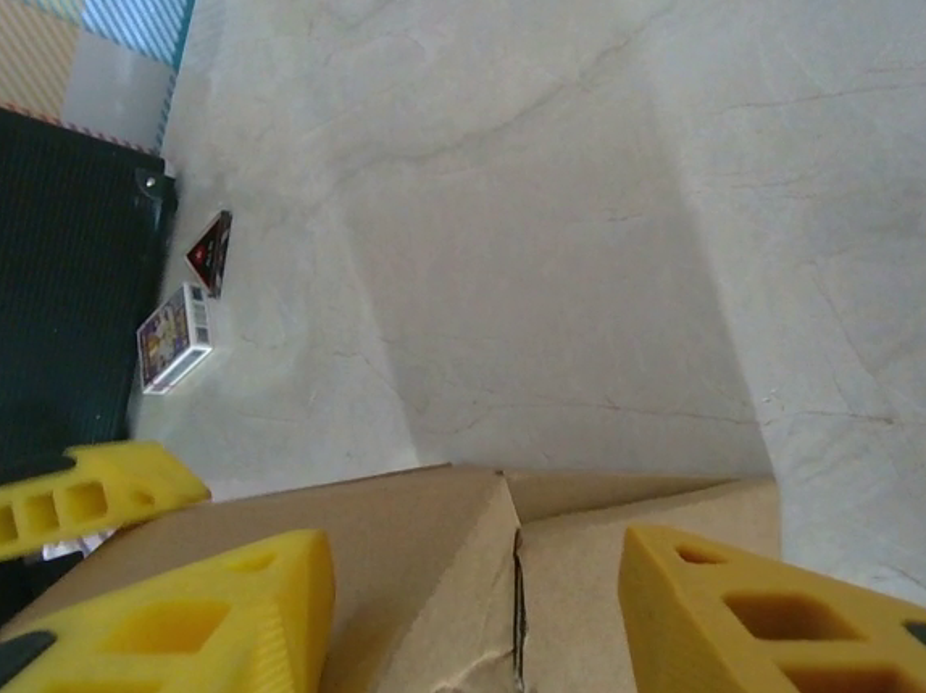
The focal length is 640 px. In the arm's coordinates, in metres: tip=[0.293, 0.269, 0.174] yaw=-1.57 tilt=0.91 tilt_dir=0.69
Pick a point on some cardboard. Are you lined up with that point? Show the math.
Cardboard: pixel (428, 627)
Where the gripper would land if it went straight down: (496, 558)
Offset right in the image: about -0.002 m
Offset up in the image: about -0.008 m
Image right, in the arm's axes = (cos(yaw), sin(yaw)) = (cos(-1.57), sin(-1.57)) = (0.001, -1.000)
Image up, in the arm's axes = (-sin(yaw), cos(yaw)) = (1.000, 0.001)
Move = offset right * image right + offset up * image up = -0.002 * (0.001, -1.000) + (-0.008) * (1.000, 0.001) = (-0.008, 0.002) m
New position = tip + move = (0.293, 0.269) + (-0.008, 0.002) = (0.285, 0.271) m
Distance to move = sqrt((-0.008)^2 + 0.002^2) = 0.008 m
Lined up (within 0.02 m)? 0.008 < 0.02, so yes
